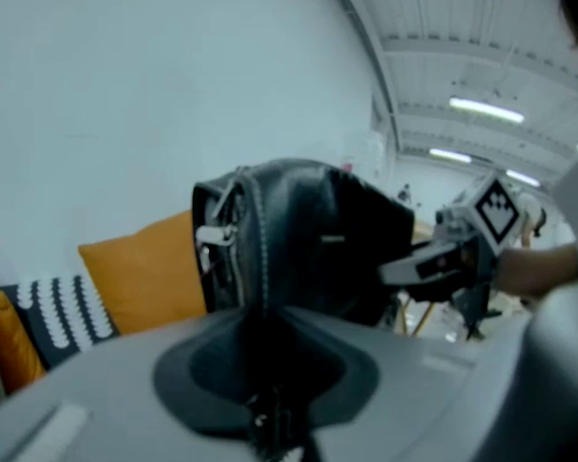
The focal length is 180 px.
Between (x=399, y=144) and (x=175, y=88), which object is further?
(x=399, y=144)

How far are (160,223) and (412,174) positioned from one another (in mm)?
6260

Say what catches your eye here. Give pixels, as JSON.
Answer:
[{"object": "backpack", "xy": [304, 249]}]

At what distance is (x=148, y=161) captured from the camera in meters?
0.35

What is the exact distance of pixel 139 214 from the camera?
14.68 inches

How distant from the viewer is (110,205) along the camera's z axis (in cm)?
30.2

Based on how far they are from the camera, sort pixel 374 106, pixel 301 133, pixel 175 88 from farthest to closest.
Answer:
pixel 374 106
pixel 301 133
pixel 175 88

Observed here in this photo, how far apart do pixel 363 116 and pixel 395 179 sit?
13.628 ft

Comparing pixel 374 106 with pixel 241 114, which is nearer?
pixel 241 114

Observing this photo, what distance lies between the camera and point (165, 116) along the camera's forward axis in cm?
34.6

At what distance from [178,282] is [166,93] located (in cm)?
51.1

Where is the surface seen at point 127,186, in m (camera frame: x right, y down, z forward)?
(-0.406, -0.113, 0.327)

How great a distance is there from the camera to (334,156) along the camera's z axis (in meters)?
1.29

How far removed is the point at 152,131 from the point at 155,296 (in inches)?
16.82

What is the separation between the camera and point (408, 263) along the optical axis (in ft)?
0.55

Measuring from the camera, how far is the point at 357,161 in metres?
1.03

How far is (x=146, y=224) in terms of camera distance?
0.40 metres

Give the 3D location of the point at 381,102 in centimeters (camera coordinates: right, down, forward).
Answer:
(169.4, -220.5, 253.5)
